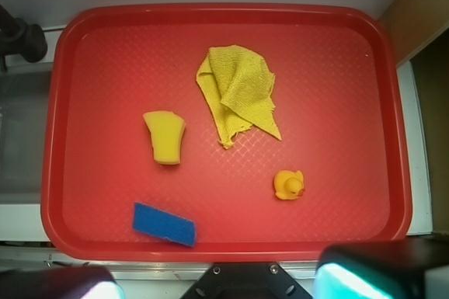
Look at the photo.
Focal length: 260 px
In reality, the red tray at (71, 129) is 40.7 cm wide.
Going straight from the yellow duck at (288, 186) to the red tray at (71, 129) covers 25.6 cm.
The image puts the red tray at (71, 129) at a depth of 29.3 cm.
